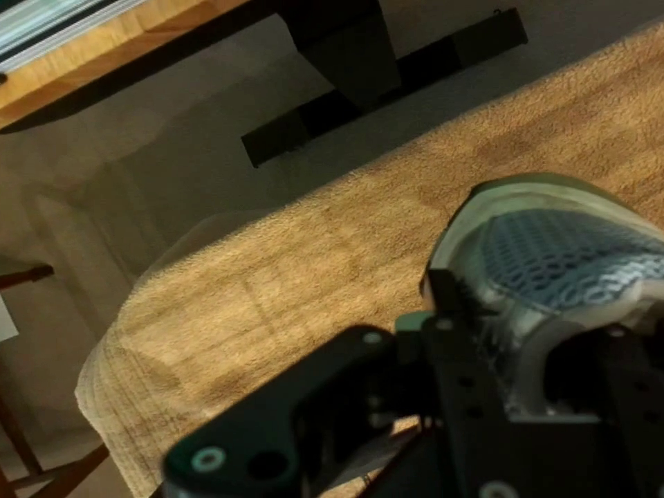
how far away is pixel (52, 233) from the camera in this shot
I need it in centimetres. 155.1 centimetres
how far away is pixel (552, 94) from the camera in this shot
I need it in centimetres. 37.6 centimetres
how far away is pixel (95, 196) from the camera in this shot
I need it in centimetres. 149.9 centimetres
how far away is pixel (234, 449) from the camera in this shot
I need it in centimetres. 8.7 centimetres
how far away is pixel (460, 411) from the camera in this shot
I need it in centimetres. 8.7 centimetres
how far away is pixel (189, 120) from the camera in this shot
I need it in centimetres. 139.0 centimetres
